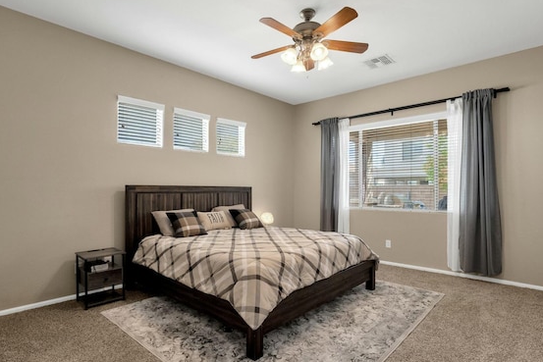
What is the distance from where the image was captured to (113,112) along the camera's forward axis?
143 inches

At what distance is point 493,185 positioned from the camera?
3984 millimetres

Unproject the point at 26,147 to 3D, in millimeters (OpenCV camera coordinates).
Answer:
(-2448, -331, 2975)

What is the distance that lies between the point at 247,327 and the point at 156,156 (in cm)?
269

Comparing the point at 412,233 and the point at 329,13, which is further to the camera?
the point at 412,233

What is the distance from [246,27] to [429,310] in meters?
3.48

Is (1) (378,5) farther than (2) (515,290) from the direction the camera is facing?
No

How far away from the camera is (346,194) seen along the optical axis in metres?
5.44

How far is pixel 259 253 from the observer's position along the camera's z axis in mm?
2648

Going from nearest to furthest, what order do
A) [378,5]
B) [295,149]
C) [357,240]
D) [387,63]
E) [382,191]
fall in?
1. [378,5]
2. [357,240]
3. [387,63]
4. [382,191]
5. [295,149]

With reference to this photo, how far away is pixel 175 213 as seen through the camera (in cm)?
380

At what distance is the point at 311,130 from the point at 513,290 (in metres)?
3.88

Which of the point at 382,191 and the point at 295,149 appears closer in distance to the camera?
the point at 382,191

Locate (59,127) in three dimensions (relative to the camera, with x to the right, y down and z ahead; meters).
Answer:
(-2.26, -0.57, 3.20)

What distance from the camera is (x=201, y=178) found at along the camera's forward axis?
456cm

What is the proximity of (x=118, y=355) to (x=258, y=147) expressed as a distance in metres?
3.97

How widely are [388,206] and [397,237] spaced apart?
0.52 metres

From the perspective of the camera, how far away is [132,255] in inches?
144

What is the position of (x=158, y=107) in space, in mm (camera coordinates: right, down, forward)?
(-1512, -981, 4053)

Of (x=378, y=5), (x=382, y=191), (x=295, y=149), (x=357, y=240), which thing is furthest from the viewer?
(x=295, y=149)

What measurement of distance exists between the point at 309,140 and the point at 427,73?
7.38ft

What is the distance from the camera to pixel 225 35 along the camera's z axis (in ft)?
11.4
